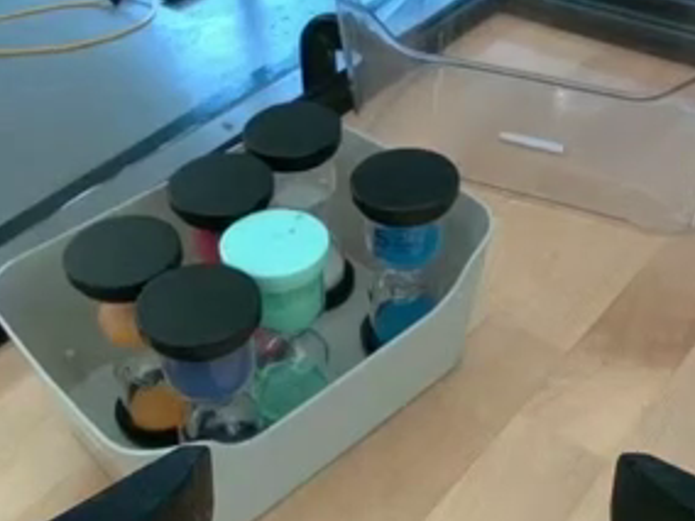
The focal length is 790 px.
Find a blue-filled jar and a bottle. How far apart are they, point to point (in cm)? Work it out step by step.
Blue-filled jar: pixel (199, 302), depth ≈ 29.3 cm
Bottle: pixel (123, 250), depth ≈ 31.5 cm
Difference across the image ≈ 4.0 cm
Depth difference = 31.5 − 29.3 = 2.2 cm
Distance = √(difference across the image² + depth difference²) = √(4.0² + 2.2²) = 4.6 cm
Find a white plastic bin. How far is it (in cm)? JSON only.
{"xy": [265, 468], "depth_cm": 32.0}
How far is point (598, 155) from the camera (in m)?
0.45
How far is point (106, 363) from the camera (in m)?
0.41
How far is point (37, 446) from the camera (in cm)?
38.0
